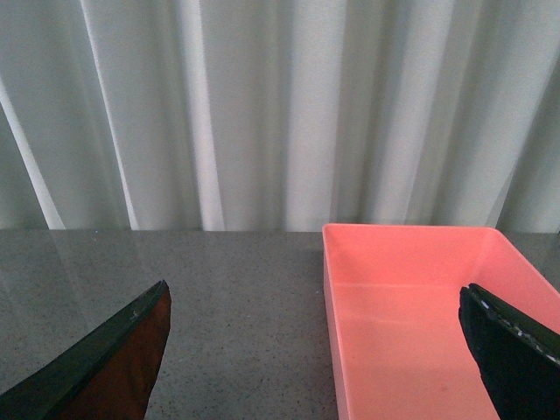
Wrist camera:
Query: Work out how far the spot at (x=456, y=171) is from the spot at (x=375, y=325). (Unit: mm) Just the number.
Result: 357
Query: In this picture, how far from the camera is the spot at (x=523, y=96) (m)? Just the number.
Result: 0.536
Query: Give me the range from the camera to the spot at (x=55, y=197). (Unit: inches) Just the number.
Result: 25.2
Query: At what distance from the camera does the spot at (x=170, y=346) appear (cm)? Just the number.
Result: 43.9
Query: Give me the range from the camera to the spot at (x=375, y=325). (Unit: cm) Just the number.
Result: 47.4
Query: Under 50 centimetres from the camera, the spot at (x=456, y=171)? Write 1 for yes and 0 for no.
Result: 0
